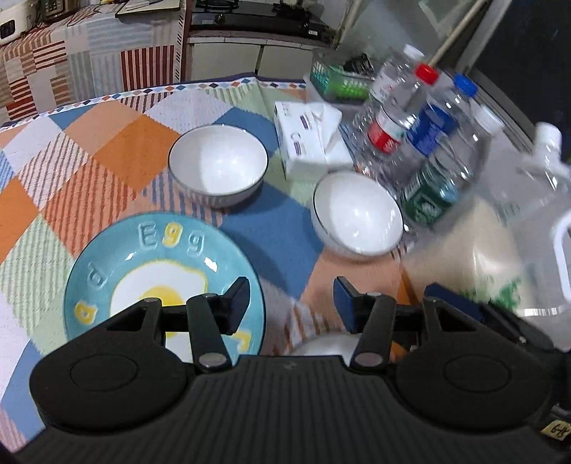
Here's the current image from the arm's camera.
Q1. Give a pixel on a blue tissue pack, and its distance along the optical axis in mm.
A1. not visible

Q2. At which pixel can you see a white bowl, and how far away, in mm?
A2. (x=218, y=164), 334mm

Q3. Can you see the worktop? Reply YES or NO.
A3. YES

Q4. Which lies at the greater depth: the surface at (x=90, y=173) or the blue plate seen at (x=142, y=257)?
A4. surface at (x=90, y=173)

